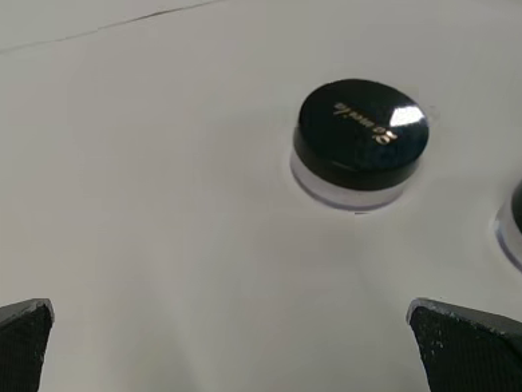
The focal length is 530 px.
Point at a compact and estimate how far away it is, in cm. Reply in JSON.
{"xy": [360, 137], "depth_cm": 21.1}
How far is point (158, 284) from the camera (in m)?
0.206
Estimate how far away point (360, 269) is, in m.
0.204
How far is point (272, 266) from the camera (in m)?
0.207
